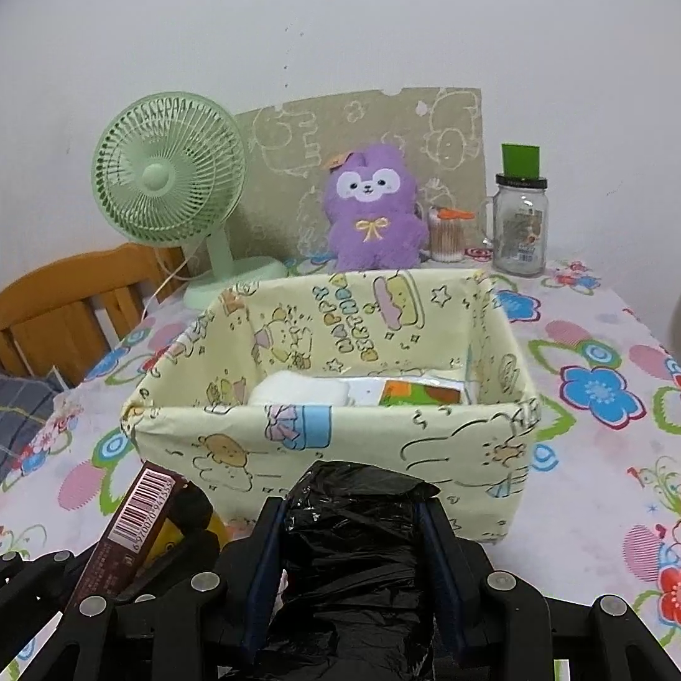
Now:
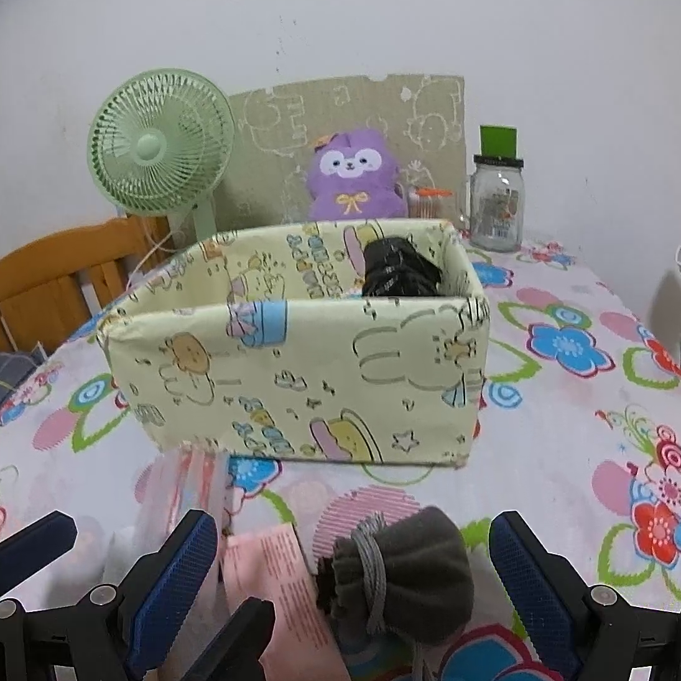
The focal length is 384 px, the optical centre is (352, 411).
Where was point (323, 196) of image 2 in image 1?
[341, 221]
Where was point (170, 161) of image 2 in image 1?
[180, 191]
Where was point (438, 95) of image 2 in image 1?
[455, 109]
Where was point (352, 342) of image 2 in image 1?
[400, 449]
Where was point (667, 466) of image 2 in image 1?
out of view
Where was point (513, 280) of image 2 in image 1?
[541, 312]
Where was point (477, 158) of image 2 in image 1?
[499, 179]
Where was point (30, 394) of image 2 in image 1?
[50, 441]
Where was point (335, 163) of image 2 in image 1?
[352, 186]
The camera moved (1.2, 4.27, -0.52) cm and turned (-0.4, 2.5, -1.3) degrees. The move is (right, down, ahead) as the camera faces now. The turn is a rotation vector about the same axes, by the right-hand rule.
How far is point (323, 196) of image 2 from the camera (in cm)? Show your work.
In image 1: (341, 221)
Lens distortion: too large to triangulate
Depth by eye ≈ 49.1 cm
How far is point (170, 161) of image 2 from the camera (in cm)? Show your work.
In image 1: (180, 191)
Lens distortion: too large to triangulate
Depth by eye ≈ 36.7 cm
